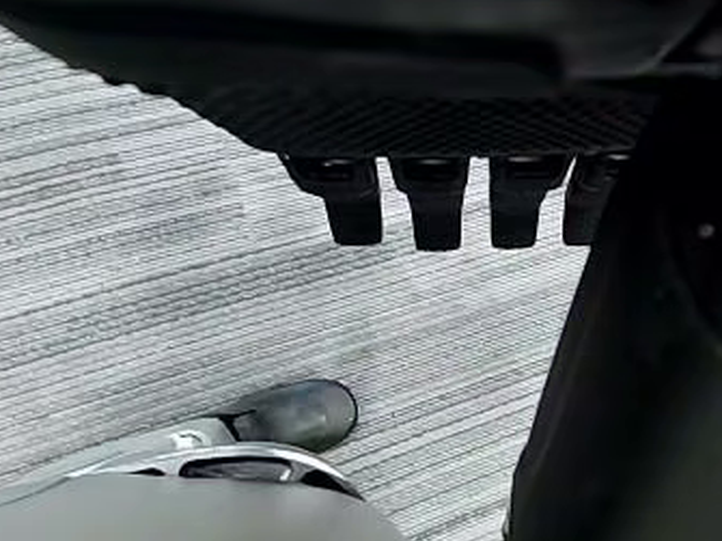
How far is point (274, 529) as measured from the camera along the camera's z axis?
12.6cm

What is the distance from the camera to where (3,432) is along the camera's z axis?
1.884 feet

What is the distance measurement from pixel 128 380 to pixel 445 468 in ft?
0.933

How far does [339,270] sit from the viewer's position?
2.044 ft

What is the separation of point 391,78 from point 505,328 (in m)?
0.584

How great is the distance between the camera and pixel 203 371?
1.952ft

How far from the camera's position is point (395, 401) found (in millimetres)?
602

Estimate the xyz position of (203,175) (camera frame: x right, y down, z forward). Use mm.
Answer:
(-136, -82, 632)

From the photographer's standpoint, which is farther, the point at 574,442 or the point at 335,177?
the point at 335,177

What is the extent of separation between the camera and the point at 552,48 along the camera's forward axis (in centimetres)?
5.4

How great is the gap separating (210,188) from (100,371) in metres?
0.182

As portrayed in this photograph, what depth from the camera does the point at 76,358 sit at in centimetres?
59.2

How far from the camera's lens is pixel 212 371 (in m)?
0.595

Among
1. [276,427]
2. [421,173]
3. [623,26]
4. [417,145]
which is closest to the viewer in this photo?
[623,26]

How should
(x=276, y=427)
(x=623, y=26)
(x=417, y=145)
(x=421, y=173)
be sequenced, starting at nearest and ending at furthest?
(x=623, y=26) < (x=417, y=145) < (x=421, y=173) < (x=276, y=427)

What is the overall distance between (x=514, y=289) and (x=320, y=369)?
204 millimetres

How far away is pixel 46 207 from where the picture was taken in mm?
613

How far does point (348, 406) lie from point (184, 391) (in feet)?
0.457

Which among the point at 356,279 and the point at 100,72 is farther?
the point at 356,279

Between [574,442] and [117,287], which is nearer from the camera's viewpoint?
[574,442]

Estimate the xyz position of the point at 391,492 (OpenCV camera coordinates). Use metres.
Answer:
(0.028, 0.203, 0.585)

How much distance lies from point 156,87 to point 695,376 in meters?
0.059

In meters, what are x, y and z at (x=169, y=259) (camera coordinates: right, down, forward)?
(-0.162, -0.006, 0.614)
